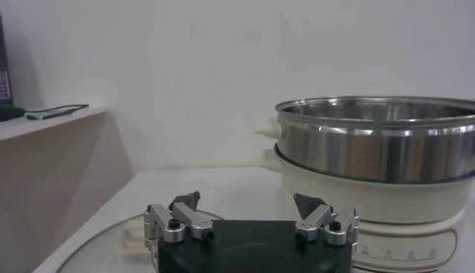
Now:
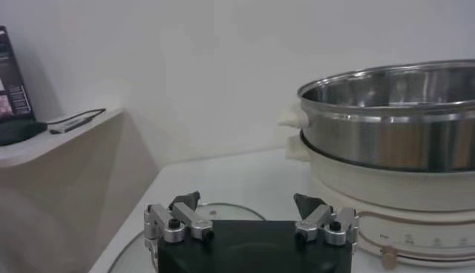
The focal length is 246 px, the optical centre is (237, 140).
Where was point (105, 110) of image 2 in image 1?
[87, 106]
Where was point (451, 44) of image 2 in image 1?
[416, 88]
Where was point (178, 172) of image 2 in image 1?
[153, 177]
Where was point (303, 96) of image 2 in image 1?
[280, 110]
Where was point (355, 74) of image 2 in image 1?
[329, 100]
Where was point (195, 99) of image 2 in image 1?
[180, 107]
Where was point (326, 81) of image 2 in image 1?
[303, 102]
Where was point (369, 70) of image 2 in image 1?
[342, 98]
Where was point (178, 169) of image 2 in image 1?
[153, 175]
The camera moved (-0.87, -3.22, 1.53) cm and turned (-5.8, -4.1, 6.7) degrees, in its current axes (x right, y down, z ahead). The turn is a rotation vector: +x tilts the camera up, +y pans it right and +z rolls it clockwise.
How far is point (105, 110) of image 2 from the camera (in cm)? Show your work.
In image 1: (87, 106)
Lens distortion: small
Corrected for the turn = (87, 106) rotated by (5.8, 4.1, -6.7) degrees = (104, 99)
Disparity in y = 99 - 110 = -11 px
Pixels from centre = 99 - 140 = -41 px
Depth = (focal length * move down - pixels from centre * move ahead) / disparity = (246 * (-3.22) - (-41) * 1.53) / (-11) = (-792.12 - (-62.73)) / (-11) = -729.39 / (-11) = 66.3 cm
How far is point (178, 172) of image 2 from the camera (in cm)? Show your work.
In image 1: (153, 177)
Lens distortion: small
Corrected for the turn = (153, 177) rotated by (5.8, 4.1, -6.7) degrees = (176, 160)
Disparity in y = 160 - 172 = -12 px
Pixels from centre = 160 - 140 = 20 px
Depth = (focal length * move down - pixels from centre * move ahead) / disparity = (246 * (-3.22) - 20 * 1.53) / (-12) = (-792.12 - 30.6) / (-12) = -822.72 / (-12) = 68.6 cm
